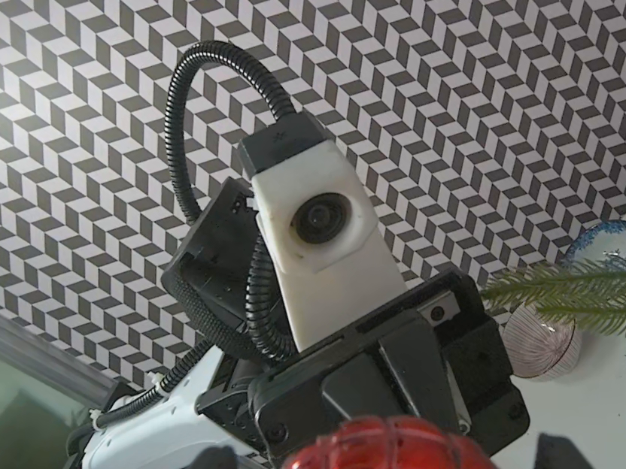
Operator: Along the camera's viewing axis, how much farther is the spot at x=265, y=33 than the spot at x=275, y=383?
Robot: 419 mm
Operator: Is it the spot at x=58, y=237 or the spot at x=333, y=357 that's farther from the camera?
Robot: the spot at x=58, y=237
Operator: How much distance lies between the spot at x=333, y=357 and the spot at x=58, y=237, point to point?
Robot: 637 mm
